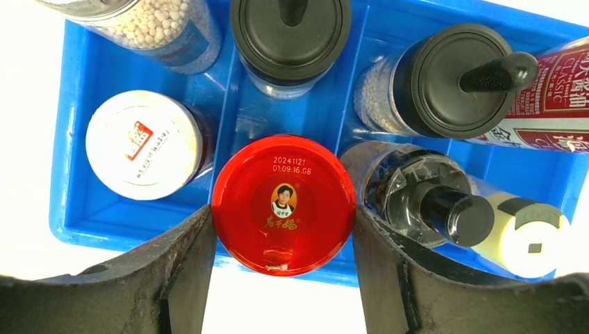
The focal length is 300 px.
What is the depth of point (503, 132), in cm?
19.7
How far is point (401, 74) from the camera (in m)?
0.171
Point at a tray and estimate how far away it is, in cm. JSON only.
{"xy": [96, 219], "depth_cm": 20.5}
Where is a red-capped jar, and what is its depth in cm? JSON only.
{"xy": [283, 203], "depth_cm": 13.3}
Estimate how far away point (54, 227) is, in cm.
18.5
